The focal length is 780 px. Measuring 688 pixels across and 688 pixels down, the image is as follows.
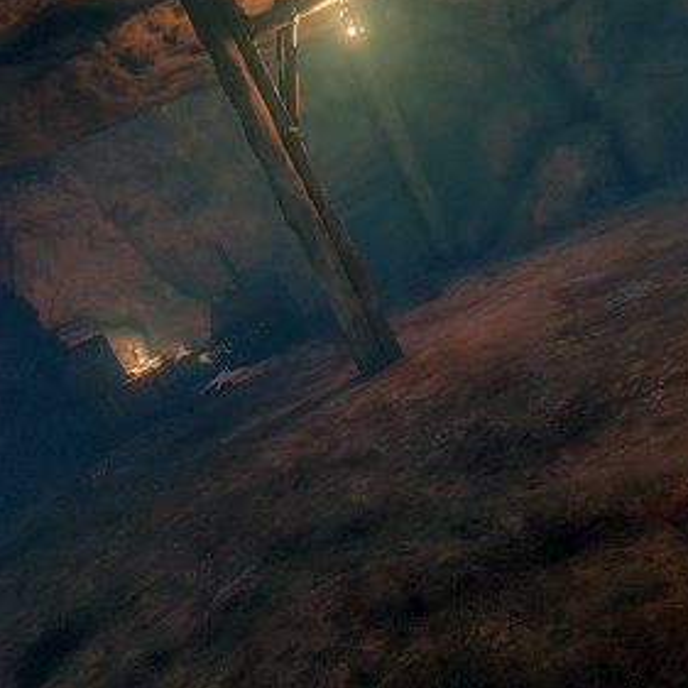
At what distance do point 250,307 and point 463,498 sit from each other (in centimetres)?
1023

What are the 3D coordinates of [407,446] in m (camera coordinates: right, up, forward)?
(0.53, -0.87, 6.38)

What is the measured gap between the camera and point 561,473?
474 centimetres

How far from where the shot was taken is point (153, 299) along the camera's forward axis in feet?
59.7

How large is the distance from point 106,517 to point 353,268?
3.99 m

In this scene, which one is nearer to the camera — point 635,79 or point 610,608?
point 610,608

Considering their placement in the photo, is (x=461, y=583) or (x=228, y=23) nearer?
(x=461, y=583)

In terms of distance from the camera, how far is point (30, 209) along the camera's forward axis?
15.9 m

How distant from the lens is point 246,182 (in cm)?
1801

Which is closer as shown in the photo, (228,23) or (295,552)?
(295,552)

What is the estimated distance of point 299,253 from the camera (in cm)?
1702

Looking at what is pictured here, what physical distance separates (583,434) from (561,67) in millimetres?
10867

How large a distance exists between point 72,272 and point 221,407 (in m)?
7.26

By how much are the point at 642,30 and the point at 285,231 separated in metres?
7.69

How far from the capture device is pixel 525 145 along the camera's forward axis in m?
14.7

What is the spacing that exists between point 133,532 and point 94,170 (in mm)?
10755

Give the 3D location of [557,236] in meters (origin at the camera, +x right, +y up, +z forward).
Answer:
(3.35, 1.62, 12.48)

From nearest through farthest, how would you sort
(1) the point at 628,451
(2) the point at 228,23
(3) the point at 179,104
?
1. (1) the point at 628,451
2. (2) the point at 228,23
3. (3) the point at 179,104

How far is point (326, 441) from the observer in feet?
25.1

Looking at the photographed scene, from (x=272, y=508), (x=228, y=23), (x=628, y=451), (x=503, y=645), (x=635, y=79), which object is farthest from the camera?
(x=635, y=79)

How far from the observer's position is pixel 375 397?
8.45 meters

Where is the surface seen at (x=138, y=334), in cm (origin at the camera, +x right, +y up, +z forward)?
(-436, 12, 1678)

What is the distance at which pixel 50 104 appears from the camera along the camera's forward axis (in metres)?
10.3
